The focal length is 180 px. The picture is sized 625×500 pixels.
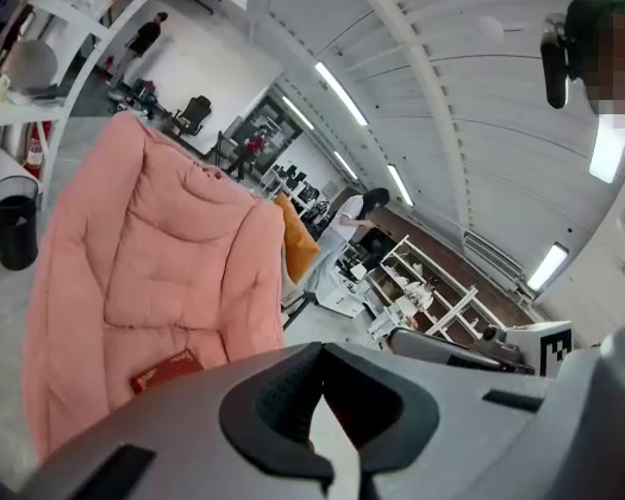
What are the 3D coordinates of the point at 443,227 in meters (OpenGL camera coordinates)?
(3.228, 0.577, -3.825)

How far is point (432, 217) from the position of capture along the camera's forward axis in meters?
3.952

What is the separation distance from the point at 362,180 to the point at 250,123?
11.874 ft

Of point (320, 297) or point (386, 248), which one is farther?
point (386, 248)

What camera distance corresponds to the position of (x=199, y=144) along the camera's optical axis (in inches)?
129.98

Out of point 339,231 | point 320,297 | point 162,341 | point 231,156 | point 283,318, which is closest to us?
point 162,341

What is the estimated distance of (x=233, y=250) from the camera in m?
0.609

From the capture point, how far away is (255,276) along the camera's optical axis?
59.4 cm

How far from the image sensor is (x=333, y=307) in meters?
2.568

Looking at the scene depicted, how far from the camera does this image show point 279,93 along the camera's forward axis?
386.8 centimetres

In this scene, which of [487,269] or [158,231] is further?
[487,269]

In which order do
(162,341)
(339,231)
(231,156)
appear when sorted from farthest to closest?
(231,156)
(339,231)
(162,341)

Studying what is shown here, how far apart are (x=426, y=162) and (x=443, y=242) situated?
2.134 meters

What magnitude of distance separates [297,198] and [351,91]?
2.409 meters

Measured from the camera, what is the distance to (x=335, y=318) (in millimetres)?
2542

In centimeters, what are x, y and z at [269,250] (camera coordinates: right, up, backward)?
(-15.3, -0.2, -63.7)

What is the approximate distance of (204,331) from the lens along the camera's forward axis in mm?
515

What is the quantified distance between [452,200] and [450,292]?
187.3 centimetres

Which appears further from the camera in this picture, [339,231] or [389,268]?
[389,268]

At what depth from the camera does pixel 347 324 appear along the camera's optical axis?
2594 mm

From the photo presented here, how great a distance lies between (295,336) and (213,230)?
1627 mm

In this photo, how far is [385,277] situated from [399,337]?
445.4 cm

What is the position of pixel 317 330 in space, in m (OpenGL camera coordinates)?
(0.052, -0.996, -2.105)
